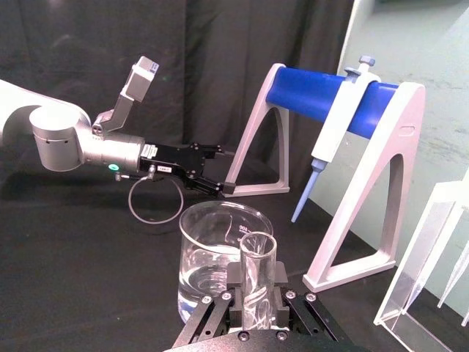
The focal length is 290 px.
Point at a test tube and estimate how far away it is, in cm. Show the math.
Position in the image: (258, 246)
Endpoints: (241, 281), (274, 280)
Size in the image = sqrt((274 - 241)^2 + (281 - 280)^2) = 33 px
True size: about 1.6 cm
Depth = focal length * true size / size in the image = 290 * 1.6 / 33 = 14.1 cm
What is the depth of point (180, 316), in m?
0.331
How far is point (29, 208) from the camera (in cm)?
48.3
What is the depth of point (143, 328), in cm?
31.2
